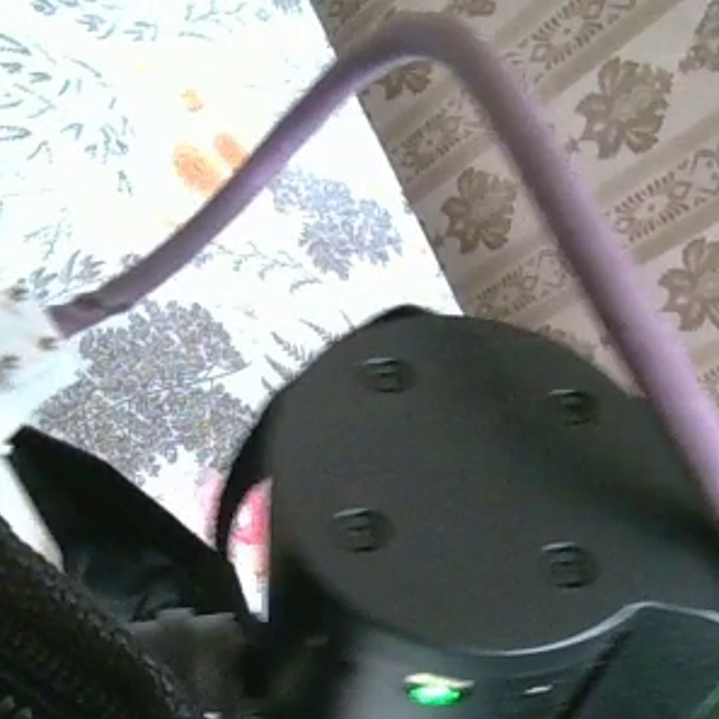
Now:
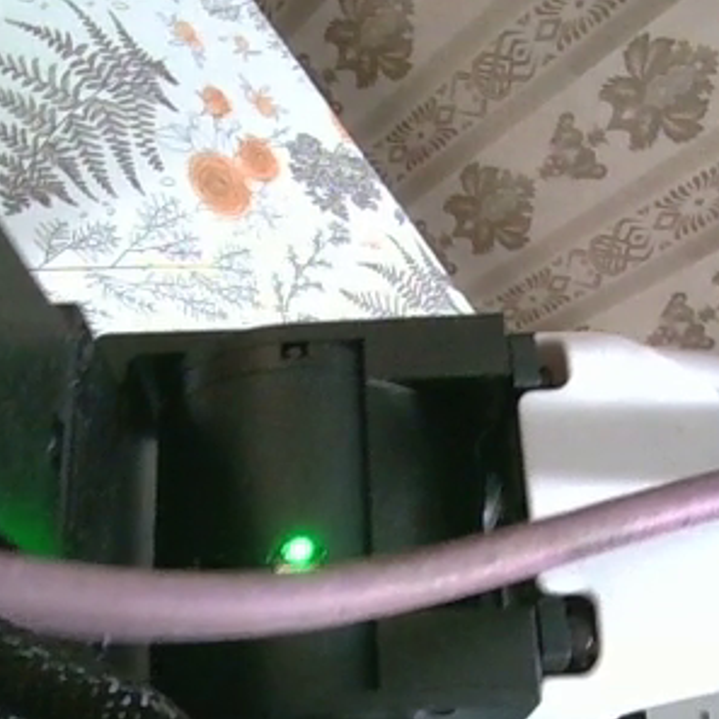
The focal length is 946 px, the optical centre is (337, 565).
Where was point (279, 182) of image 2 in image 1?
hidden
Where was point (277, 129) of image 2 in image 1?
hidden
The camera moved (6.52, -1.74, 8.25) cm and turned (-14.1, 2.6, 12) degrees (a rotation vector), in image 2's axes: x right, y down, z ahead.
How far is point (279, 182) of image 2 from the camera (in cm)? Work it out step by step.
Same point in image 1: hidden, so can't triangulate
Depth by eye ≈ 56.1 cm
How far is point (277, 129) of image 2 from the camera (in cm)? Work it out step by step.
Same point in image 1: hidden, so can't triangulate
Depth by eye ≈ 57.2 cm
